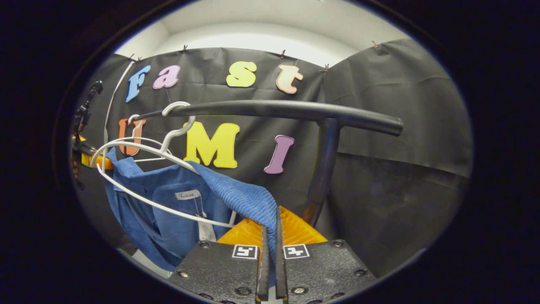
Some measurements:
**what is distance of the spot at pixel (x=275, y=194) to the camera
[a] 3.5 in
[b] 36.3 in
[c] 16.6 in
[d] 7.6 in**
[b] 36.3 in

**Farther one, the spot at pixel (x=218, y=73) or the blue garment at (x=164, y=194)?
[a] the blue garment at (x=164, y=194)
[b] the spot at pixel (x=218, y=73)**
[b] the spot at pixel (x=218, y=73)

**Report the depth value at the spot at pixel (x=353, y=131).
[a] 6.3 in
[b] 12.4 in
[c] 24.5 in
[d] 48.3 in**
[c] 24.5 in

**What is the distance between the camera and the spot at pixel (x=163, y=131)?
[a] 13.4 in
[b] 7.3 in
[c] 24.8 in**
[c] 24.8 in

